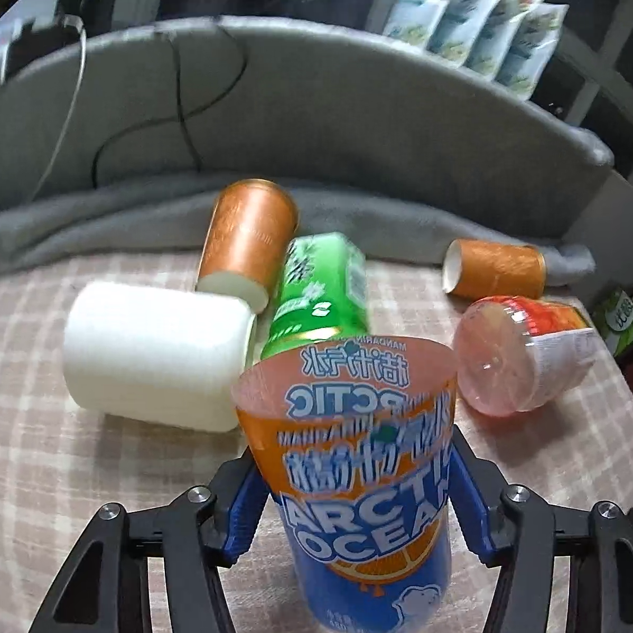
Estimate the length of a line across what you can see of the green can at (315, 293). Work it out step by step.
Real size ≈ 5.3 cm
Opposite edges: (278, 296), (366, 291)
Size in pixels = √((366 - 278)² + (296 - 291)²) = 88 px
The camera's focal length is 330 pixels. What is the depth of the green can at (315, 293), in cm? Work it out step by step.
Depth = focal length × real size / size in pixels = 330 × 5.3 / 88 = 19.9 cm
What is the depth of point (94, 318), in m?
0.113
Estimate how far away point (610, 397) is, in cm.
28.7
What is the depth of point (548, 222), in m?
0.372
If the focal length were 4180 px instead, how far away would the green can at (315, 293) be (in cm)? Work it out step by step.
Depth = focal length × real size / size in pixels = 4180 × 5.3 / 88 = 251.8 cm
